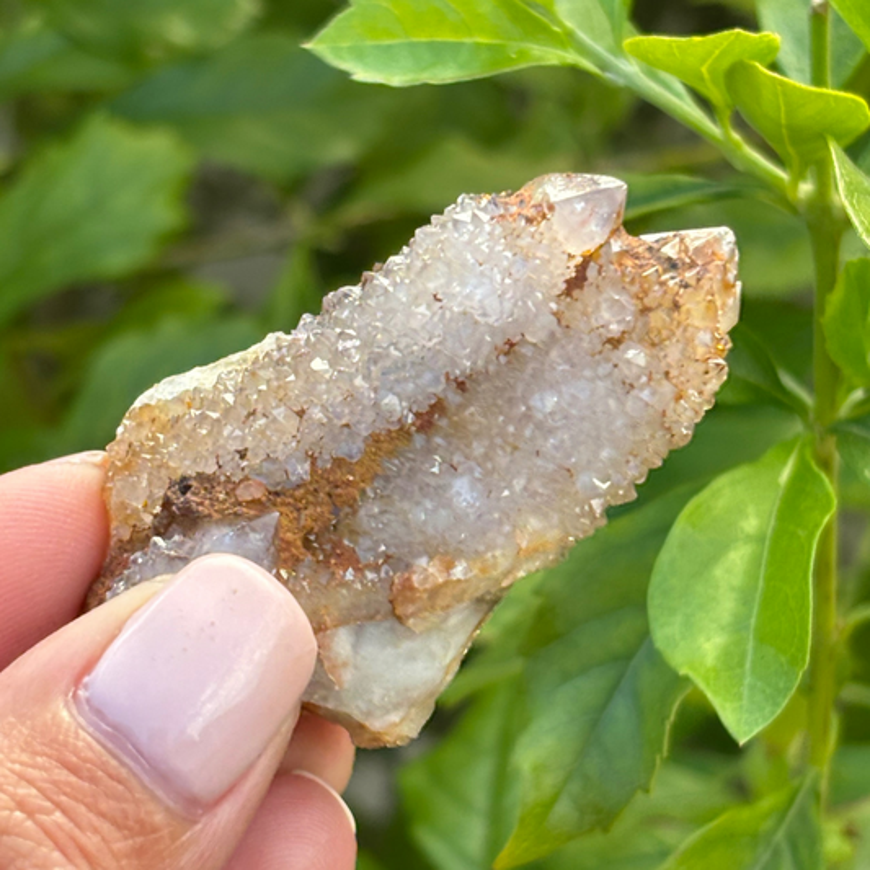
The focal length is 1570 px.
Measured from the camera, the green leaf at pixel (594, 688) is 14.6 centimeters away.
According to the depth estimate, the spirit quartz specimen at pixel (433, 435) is 13.2 centimeters from the camera.
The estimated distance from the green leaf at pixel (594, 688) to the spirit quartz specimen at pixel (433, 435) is 3.1 centimeters.
